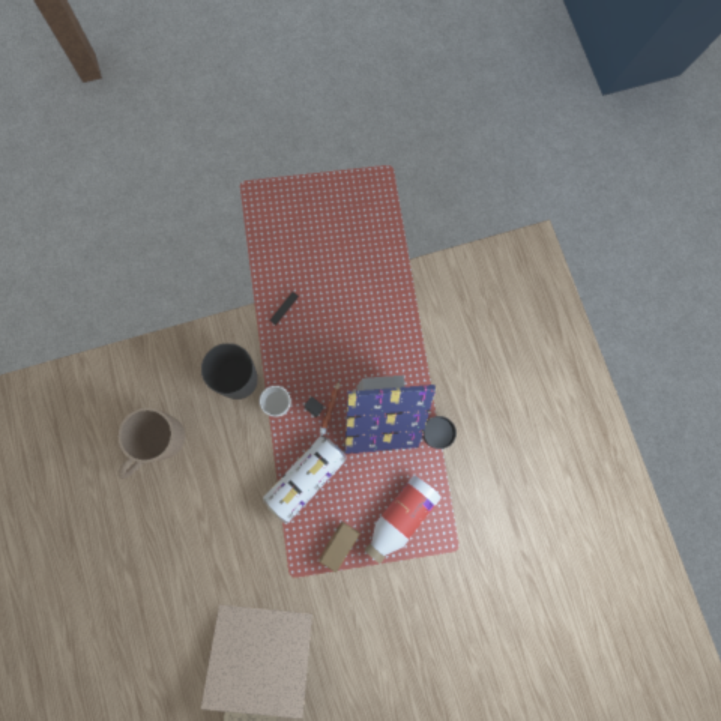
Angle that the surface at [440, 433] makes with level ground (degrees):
0
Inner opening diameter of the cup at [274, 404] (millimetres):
43
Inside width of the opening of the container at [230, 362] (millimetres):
70
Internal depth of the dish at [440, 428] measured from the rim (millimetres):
19
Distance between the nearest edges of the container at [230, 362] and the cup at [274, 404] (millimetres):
17
